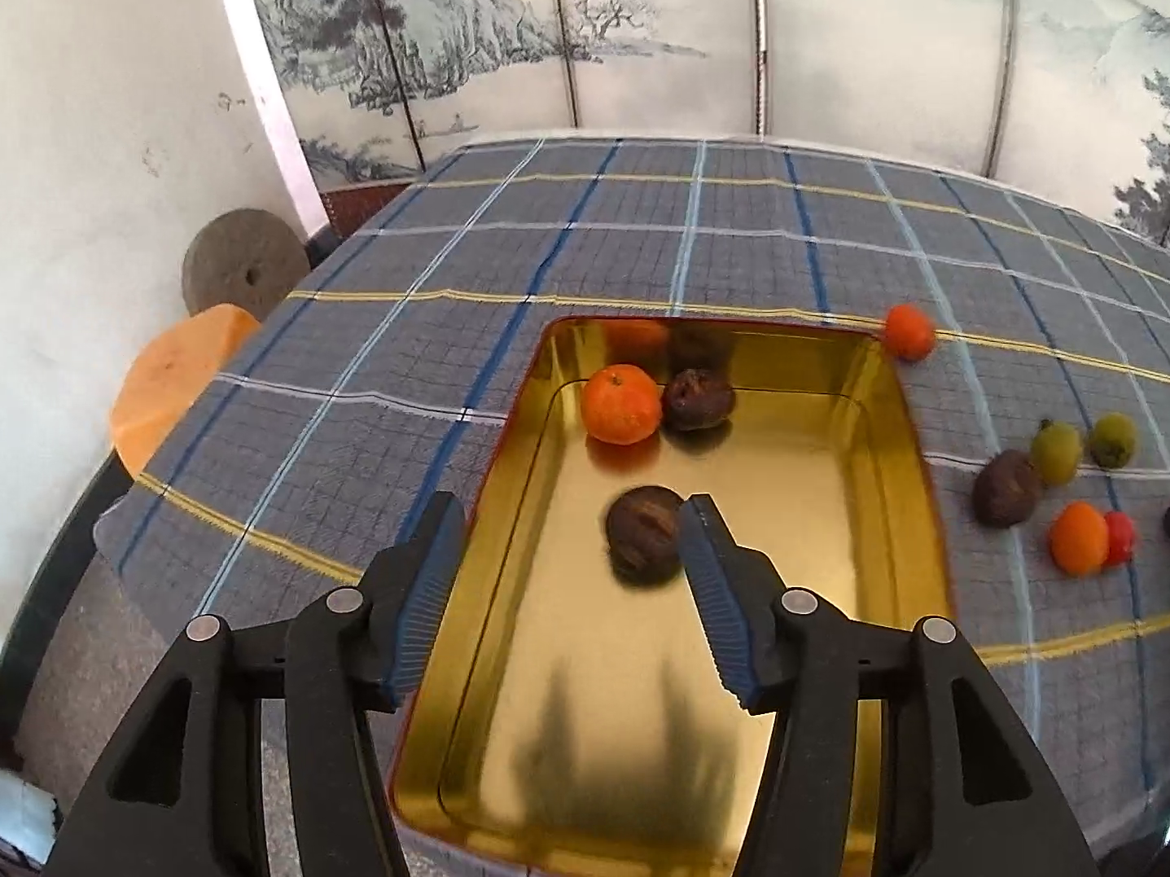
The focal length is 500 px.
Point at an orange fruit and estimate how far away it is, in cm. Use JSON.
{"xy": [618, 400], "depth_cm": 23.5}
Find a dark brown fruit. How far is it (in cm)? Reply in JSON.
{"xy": [641, 518], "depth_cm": 19.3}
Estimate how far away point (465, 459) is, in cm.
25.9
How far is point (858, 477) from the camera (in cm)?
21.7
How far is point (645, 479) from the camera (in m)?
0.239
